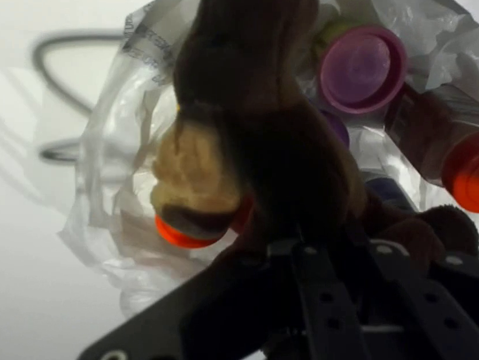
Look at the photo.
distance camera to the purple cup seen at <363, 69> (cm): 24
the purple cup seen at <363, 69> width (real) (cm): 5
